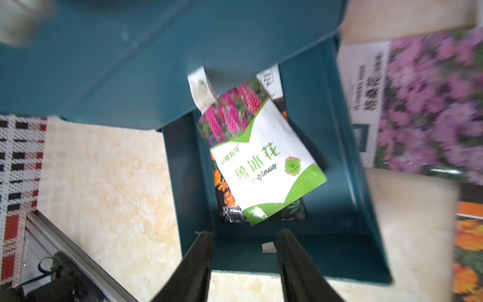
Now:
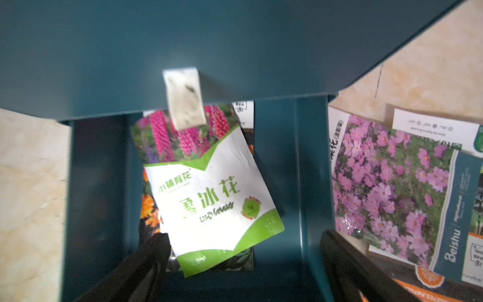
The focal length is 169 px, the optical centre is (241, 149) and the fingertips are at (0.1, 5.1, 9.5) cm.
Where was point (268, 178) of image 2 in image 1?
[304, 137]
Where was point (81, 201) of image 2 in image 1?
[180, 180]
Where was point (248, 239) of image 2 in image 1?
[295, 193]
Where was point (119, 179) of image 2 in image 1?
[196, 160]
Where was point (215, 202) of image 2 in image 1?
[261, 166]
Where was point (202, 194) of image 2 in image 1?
[250, 161]
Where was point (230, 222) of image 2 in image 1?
[277, 180]
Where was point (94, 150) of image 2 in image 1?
[179, 145]
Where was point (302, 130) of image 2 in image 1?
[330, 80]
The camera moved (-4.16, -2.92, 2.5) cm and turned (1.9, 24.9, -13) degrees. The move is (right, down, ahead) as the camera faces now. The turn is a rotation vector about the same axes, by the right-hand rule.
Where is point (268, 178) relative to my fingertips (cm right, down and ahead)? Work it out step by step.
Match in image 1: (304, 137)
Lens distortion: small
With the camera's turn undone = (304, 137) rotated by (-1.9, -24.9, 13) degrees = (229, 149)
Disparity in x = 229 - 268 = -39 px
Pixels from centre = 229 - 241 = -12 px
Depth = (focal length × move right - pixels from centre × move ahead) / disparity = (169 × (-4.16) - (-12) × 2.5) / (-39) = (-703.04 - (-30)) / (-39) = -673.04 / (-39) = 17.3 cm
Right of the camera ≈ 2.7 cm
Down from the camera ≈ 2.8 cm
From the fingertips = (right, down, depth) - fingertips = (2.7, 2.8, 17.3) - (0.1, 5.1, 9.5) = (2.6, -2.3, 7.8) cm
Is that point where the fingertips would close? no
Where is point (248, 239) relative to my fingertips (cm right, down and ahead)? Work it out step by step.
Match in image 1: (295, 193)
Lens distortion: small, but non-square pixels can throw off triangulation
Estimated depth ≈ 16.4 cm
Right of the camera ≈ 0.7 cm
Down from the camera ≈ 8.2 cm
From the fingertips = (right, down, depth) - fingertips = (0.7, 8.2, 16.4) - (0.1, 5.1, 9.5) = (0.6, 3.1, 6.9) cm
Is that point where the fingertips would close? no
